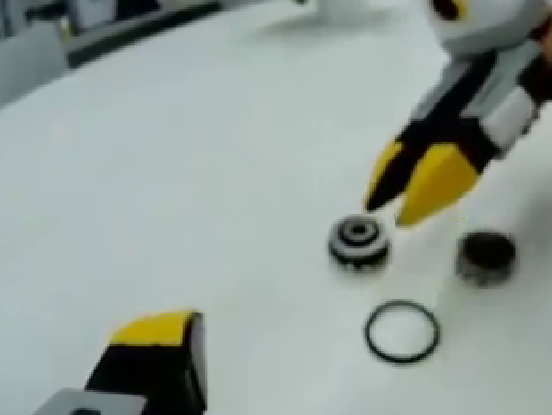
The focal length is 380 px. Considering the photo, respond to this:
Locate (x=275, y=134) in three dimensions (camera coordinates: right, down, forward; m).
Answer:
(-0.002, -0.084, 0.436)

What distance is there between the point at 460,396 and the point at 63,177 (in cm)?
48.1

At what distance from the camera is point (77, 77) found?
850 mm

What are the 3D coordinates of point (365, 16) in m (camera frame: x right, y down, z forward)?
(0.211, -0.478, 0.847)

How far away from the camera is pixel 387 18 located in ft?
2.761

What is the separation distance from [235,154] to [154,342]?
329 mm

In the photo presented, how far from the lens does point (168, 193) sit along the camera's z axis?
1.238 ft

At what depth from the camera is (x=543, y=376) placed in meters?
0.161

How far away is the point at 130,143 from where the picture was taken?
0.482 m

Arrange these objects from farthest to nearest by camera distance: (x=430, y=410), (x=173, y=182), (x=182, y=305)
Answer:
1. (x=173, y=182)
2. (x=182, y=305)
3. (x=430, y=410)

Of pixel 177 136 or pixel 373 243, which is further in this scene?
pixel 177 136

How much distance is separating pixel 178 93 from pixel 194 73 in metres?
0.094

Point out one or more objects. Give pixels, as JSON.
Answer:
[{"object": "ring", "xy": [401, 332]}]

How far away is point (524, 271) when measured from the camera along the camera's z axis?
0.219 meters

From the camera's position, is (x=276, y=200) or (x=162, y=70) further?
(x=162, y=70)

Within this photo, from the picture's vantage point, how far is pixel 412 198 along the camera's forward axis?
19.2 centimetres

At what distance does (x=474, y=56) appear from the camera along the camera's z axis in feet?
0.703

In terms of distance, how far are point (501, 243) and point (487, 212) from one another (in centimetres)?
5.7
